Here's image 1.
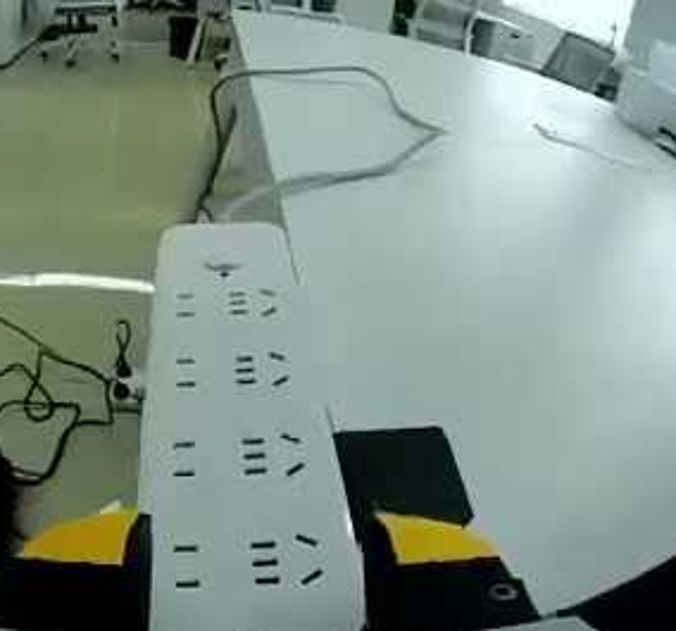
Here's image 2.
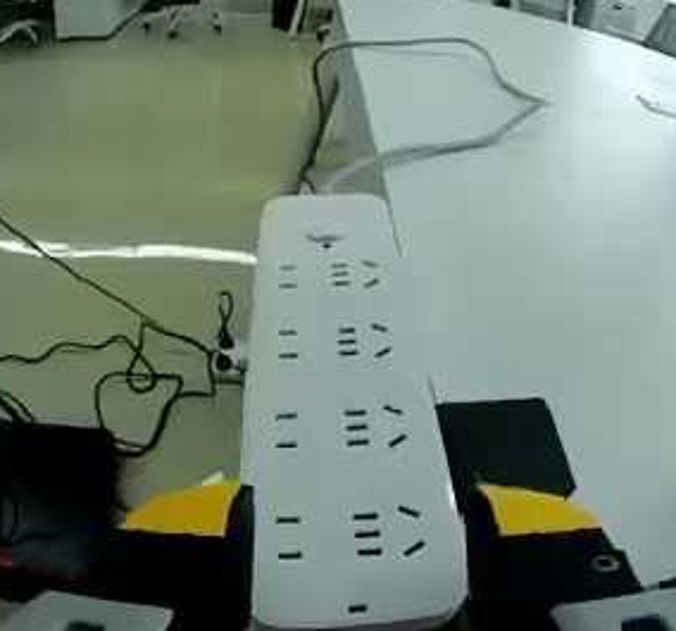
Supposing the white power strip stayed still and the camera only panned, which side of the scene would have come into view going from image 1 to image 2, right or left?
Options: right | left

left

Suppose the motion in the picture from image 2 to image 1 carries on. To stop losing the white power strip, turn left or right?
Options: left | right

left

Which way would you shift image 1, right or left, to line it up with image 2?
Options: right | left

right

